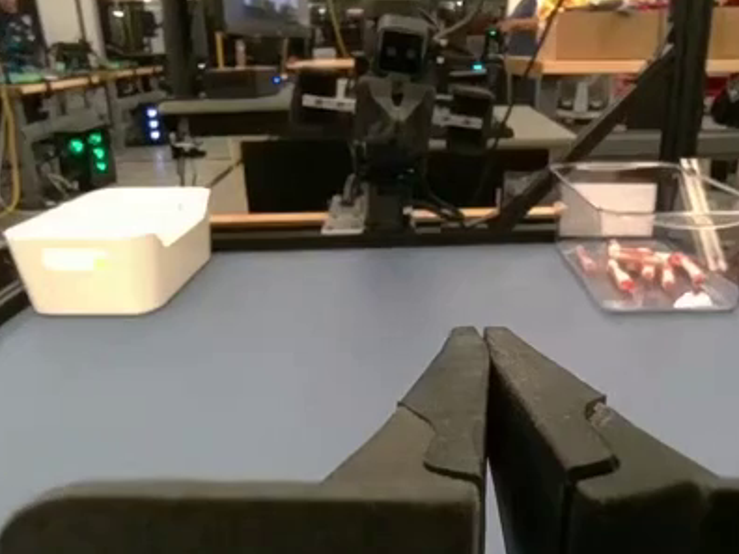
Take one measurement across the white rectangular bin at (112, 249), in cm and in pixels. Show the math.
Real size: about 19.2 cm
Edge pixels: (12, 250), (209, 250)
Apparent size = 209 - 12 = 197 px
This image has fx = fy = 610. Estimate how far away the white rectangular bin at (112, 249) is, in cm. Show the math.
Distance from the camera = focal length * real size / apparent size = 610 * 19.2 / 197 = 59.5 cm
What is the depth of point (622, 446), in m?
0.064
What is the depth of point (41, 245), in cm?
54.5
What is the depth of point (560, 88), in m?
2.486
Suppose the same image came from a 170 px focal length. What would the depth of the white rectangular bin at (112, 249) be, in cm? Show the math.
Distance from the camera = focal length * real size / apparent size = 170 * 19.2 / 197 = 16.6 cm
